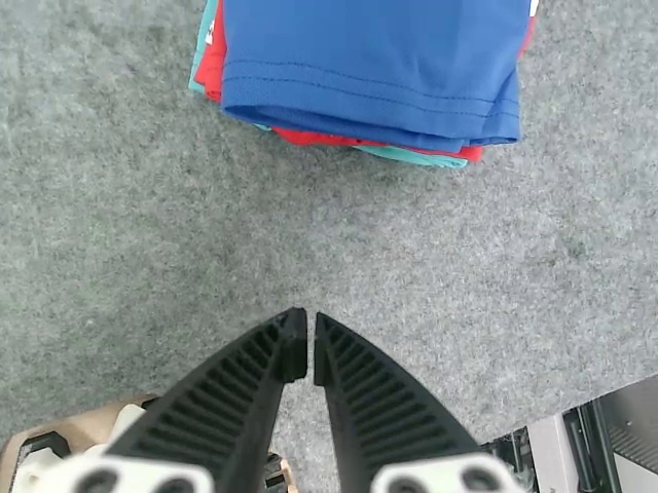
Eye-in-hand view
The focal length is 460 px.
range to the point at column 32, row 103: 0.213 metres.
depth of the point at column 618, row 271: 0.310 metres.
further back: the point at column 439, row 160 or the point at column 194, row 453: The point at column 439, row 160.
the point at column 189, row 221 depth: 0.235 metres.
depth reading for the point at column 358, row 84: 0.191 metres.
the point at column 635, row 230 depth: 0.311 metres.
